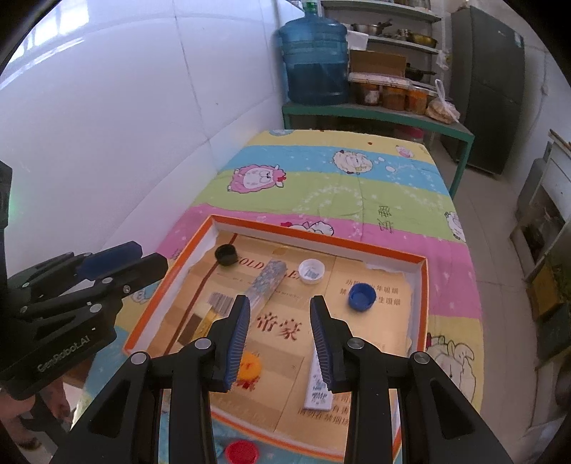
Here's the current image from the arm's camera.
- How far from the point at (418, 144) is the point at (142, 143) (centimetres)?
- ~65.4 centimetres
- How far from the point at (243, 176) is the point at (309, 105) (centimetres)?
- ~54.9 centimetres
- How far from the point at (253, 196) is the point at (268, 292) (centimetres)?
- ~20.7 centimetres
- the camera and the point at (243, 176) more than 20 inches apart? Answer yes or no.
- No.
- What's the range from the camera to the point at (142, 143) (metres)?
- Depth: 0.268 metres.
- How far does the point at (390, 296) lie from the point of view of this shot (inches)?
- Somewhere near 9.0 inches.
